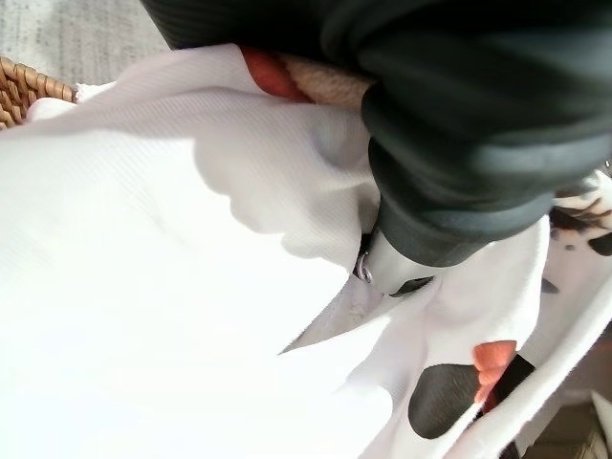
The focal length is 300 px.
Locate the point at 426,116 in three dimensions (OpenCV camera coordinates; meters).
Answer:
(0.023, -0.028, 0.064)

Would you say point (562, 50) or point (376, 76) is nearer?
point (562, 50)

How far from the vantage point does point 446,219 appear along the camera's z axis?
0.230 ft

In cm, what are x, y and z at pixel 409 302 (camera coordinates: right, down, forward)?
(2.6, 1.6, 8.4)

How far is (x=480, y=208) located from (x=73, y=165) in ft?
0.335

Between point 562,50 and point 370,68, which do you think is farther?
point 370,68

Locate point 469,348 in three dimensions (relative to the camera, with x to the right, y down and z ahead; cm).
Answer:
(3.9, 2.6, 7.7)

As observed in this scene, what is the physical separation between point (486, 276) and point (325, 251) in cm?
4.0

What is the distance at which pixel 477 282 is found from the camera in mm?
74

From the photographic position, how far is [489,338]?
0.074 m

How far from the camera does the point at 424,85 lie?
0.060 meters

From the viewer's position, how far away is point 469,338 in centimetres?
7.7

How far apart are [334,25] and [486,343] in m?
0.084

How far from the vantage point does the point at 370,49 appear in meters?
0.063

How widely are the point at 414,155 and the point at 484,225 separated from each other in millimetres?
24

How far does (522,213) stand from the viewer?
0.240 ft

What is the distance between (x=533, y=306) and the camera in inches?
3.05

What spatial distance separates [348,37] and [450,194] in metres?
0.041

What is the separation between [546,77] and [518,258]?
42 millimetres

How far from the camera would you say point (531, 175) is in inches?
2.49
